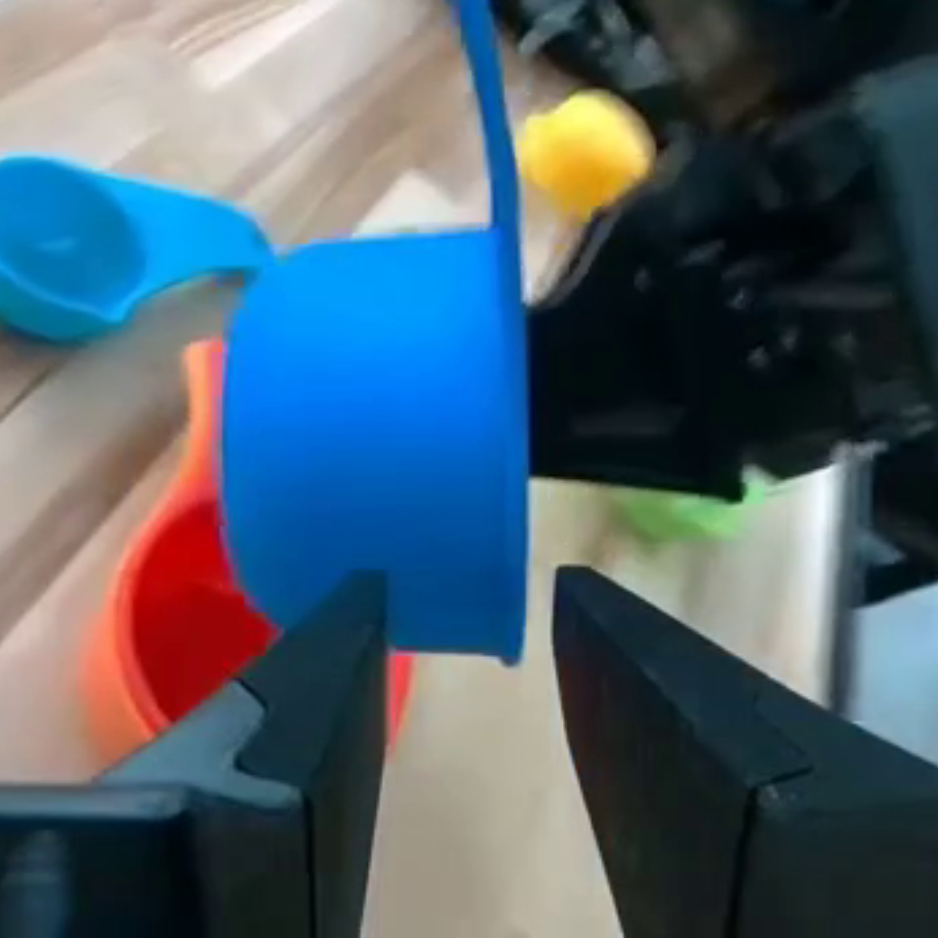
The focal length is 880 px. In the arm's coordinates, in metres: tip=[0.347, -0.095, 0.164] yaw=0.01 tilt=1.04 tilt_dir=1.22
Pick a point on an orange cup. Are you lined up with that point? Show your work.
Orange cup: pixel (174, 638)
Where the gripper would land, going straight down: (98, 839)
Offset right in the image ~ 0.003 m
Offset up in the image ~ 0.047 m
Image right, in the arm's axes = (cos(yaw), sin(yaw)) = (cos(0.01), sin(0.01)) = (1.000, 0.010)
Image up, in the arm's axes = (-sin(yaw), cos(yaw)) = (-0.010, 1.000)
Move = offset right * image right + offset up * image up = 0.003 * (1.000, 0.010) + 0.047 * (-0.010, 1.000) = (0.003, 0.047) m
Target = tip + move = (0.347, -0.095) + (0.003, 0.047) = (0.350, -0.048) m
Distance to move = sqrt(0.003**2 + 0.047**2) = 0.047 m
Lined up (within 0.02 m)? 0.047 >= 0.02, so no
